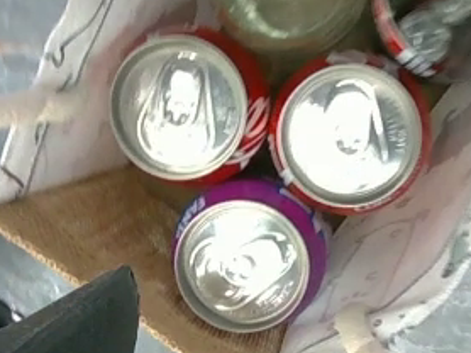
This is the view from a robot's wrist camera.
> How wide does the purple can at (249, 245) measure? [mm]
61mm.
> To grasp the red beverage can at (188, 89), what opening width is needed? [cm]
6.1cm.
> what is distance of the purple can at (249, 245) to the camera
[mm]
260mm.
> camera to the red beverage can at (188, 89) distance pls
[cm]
25.2cm.
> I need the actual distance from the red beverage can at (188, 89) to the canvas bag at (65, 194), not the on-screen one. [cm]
6.9cm.
